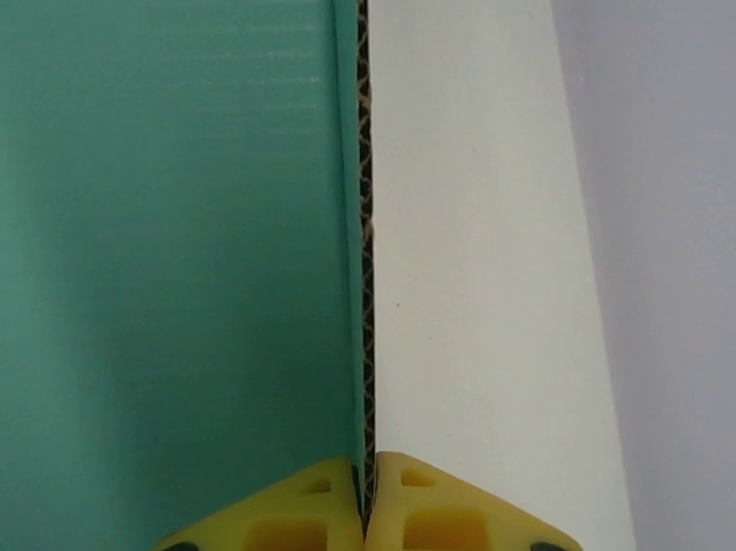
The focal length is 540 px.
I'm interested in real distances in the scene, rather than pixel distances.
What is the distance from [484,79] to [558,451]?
0.243 metres

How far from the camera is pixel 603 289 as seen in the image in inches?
17.43

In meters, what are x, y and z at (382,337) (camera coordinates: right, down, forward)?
(0.006, 0.026, 0.229)

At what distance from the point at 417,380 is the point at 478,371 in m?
0.054

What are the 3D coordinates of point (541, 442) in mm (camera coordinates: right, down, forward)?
(109, 105, 337)

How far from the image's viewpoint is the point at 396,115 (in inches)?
9.76

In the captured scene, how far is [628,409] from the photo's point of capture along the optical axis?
46.1 centimetres

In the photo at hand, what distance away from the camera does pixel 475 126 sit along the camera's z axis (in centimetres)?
30.2

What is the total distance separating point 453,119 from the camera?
0.285 meters

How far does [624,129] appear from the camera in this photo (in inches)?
16.28

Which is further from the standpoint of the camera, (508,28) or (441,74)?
(508,28)

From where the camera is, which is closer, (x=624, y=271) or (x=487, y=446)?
(x=487, y=446)

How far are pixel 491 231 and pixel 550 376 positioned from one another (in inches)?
4.50

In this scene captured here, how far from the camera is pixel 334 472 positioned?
8.3 centimetres

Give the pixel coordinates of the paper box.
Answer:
(125,229)

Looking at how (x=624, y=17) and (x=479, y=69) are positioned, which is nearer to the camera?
(x=479, y=69)

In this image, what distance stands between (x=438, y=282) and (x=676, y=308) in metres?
0.260

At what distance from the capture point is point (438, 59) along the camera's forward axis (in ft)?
0.914
